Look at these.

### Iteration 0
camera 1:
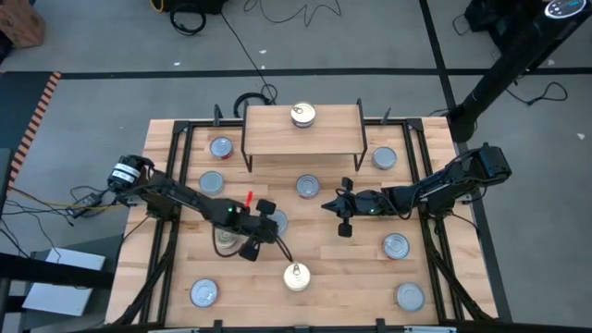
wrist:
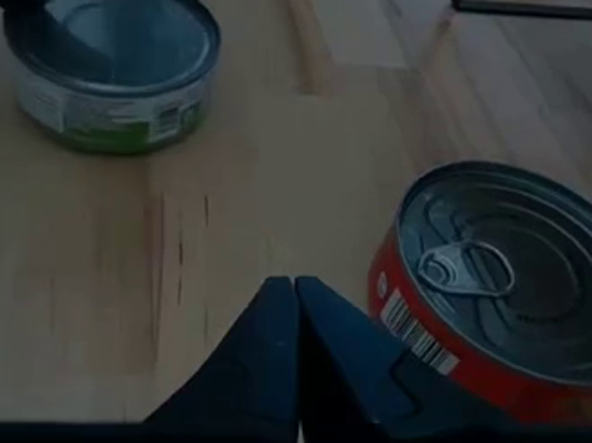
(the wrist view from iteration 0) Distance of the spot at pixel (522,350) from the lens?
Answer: approximately 17.3 cm
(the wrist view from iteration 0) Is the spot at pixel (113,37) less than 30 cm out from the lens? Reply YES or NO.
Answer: YES

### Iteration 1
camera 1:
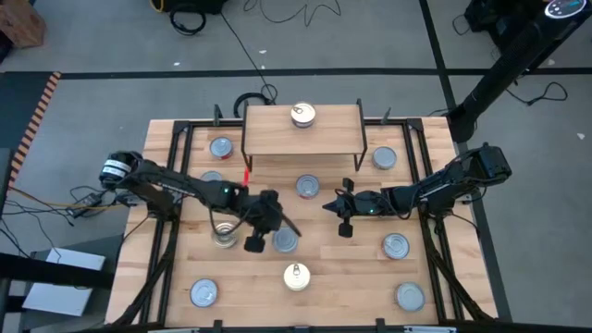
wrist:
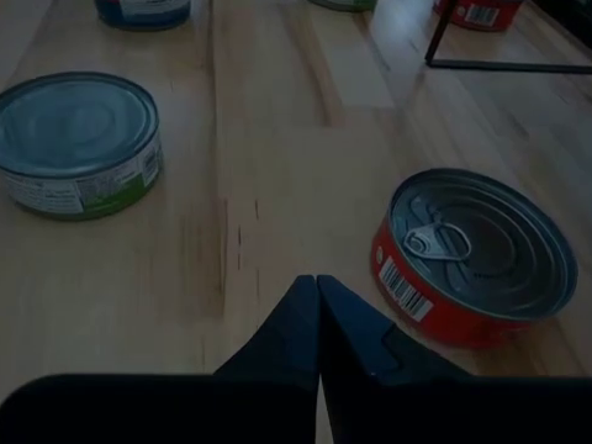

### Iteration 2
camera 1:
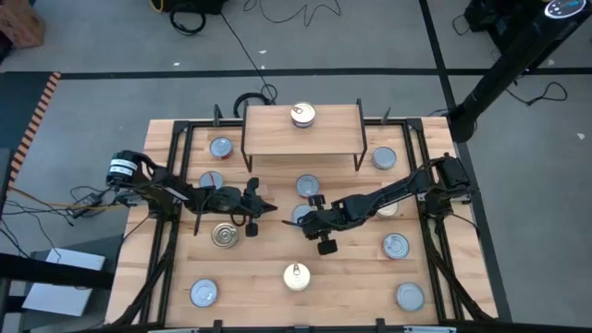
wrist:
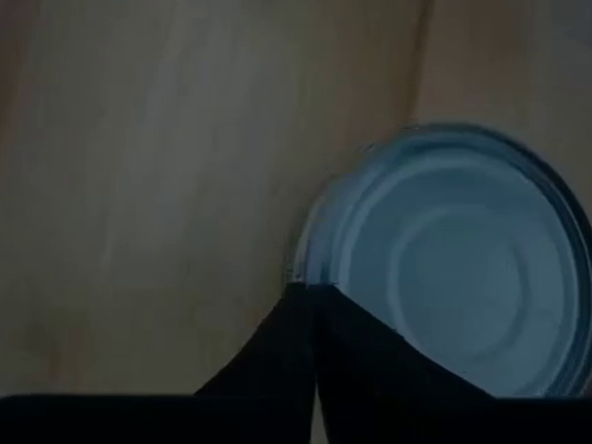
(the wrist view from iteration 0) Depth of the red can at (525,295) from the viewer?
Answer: approximately 18.8 cm
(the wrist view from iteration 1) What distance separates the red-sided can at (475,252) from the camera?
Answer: approximately 18.2 cm
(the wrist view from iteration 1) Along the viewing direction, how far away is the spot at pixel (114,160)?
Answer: approximately 18.5 cm
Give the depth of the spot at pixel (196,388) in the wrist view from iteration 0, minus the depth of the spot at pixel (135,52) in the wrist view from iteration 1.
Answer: -23.9 cm
